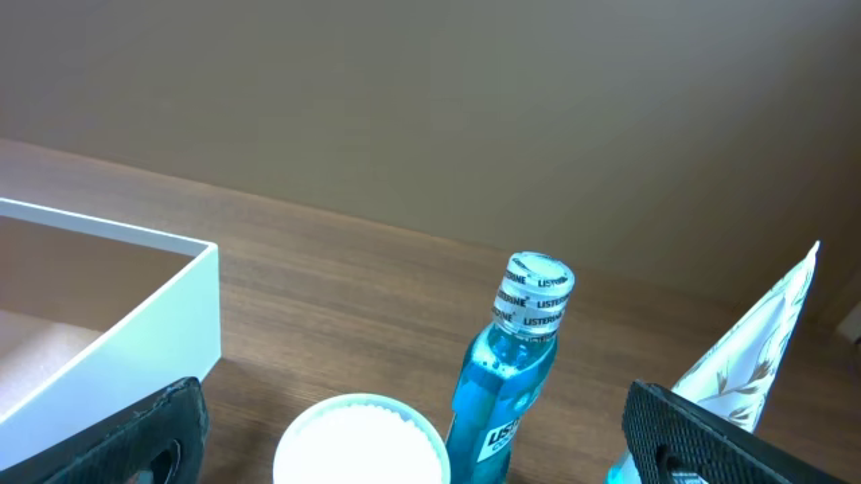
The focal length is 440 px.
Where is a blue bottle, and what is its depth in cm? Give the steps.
Pixel: (509, 356)
Opposite edges: (466, 356), (540, 387)
Apparent size = sqrt((540 - 466)^2 + (387 - 356)^2) = 80 px
Real size ≈ 4.0 cm
Depth = focal length * real size / apparent size = 440 * 4.0 / 80 = 22.0 cm
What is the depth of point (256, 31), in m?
0.55
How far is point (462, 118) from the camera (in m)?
0.56
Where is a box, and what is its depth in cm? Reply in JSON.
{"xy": [100, 300], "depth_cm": 32.7}
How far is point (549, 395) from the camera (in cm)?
37.9
